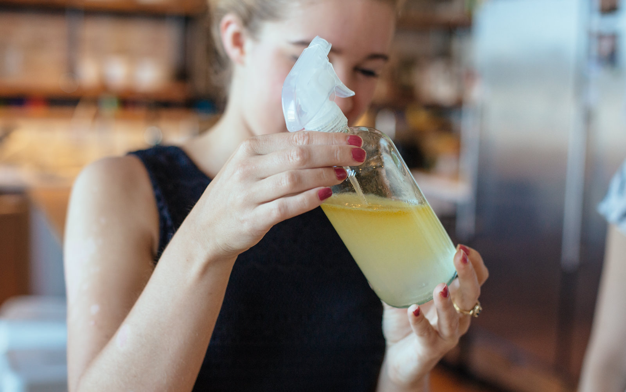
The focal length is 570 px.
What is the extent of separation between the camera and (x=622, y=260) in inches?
41.8

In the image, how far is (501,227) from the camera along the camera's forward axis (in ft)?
9.99

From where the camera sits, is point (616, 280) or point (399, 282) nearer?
point (399, 282)

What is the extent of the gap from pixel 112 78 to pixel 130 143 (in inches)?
22.1

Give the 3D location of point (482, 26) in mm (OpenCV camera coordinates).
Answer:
(956, -954, 3230)

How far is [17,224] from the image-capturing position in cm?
261

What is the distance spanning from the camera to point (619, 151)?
2.40m

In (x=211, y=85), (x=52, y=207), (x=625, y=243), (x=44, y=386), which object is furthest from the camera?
(x=211, y=85)

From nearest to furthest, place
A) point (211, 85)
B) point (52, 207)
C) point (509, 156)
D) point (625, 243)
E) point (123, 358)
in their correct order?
point (123, 358) < point (625, 243) < point (52, 207) < point (509, 156) < point (211, 85)

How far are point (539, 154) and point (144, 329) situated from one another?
8.37 feet

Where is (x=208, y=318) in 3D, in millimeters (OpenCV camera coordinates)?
(-120, 139, 657)

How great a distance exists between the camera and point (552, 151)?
2744 millimetres

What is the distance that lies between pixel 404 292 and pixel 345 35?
0.35m

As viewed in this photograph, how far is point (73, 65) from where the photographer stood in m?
4.27

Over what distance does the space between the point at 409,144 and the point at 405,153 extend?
0.13 m

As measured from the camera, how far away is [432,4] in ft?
15.8

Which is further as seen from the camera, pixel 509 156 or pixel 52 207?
pixel 509 156

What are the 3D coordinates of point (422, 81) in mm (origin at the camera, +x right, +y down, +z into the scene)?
(897, -935, 4695)

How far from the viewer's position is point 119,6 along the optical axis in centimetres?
425

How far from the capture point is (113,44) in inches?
175

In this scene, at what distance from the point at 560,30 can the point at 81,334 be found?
2.63 m

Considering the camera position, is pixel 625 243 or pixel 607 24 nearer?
pixel 625 243

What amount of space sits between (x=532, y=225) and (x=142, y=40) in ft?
10.8
